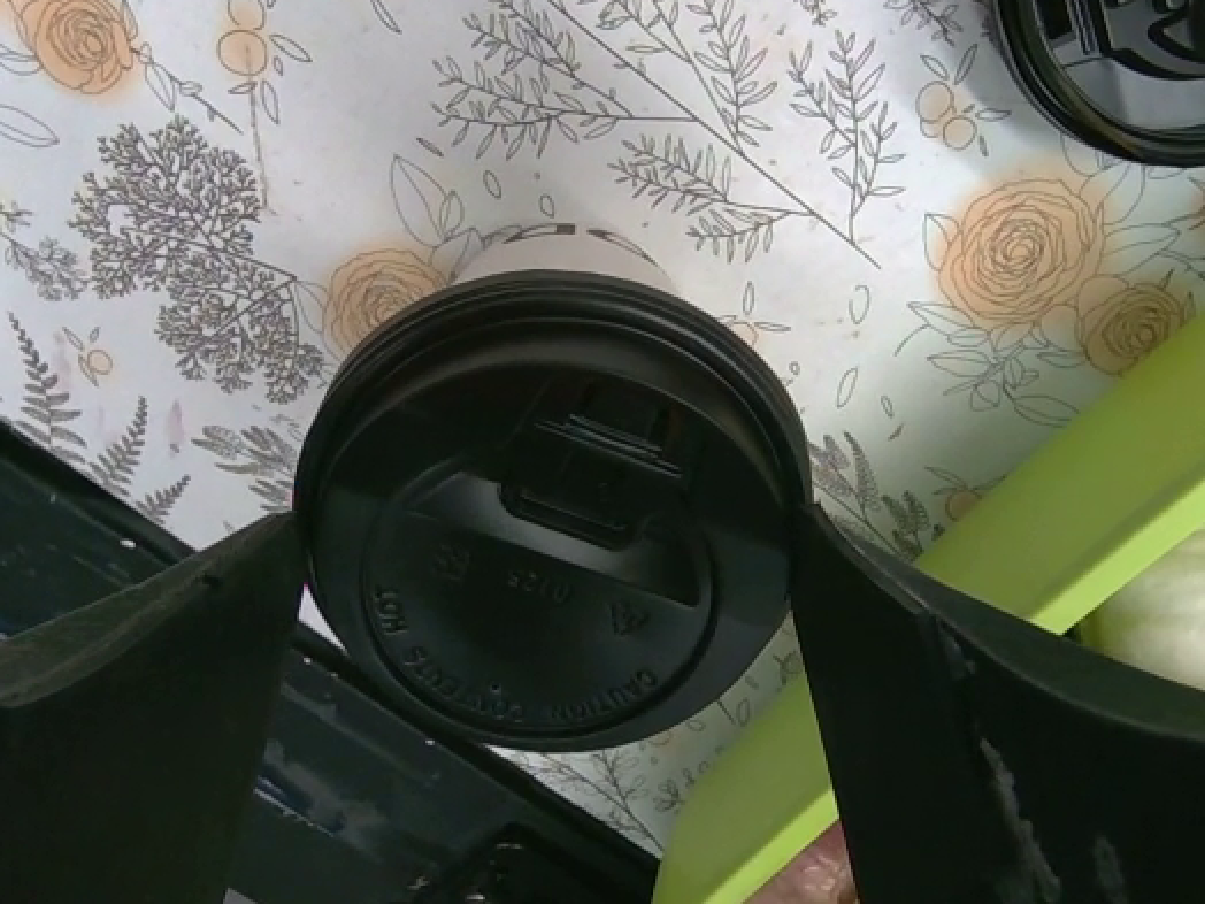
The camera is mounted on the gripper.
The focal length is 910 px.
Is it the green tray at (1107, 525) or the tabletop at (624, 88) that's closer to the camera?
the green tray
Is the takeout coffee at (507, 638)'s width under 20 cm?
yes
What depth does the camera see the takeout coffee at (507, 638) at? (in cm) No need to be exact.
approx. 16 cm
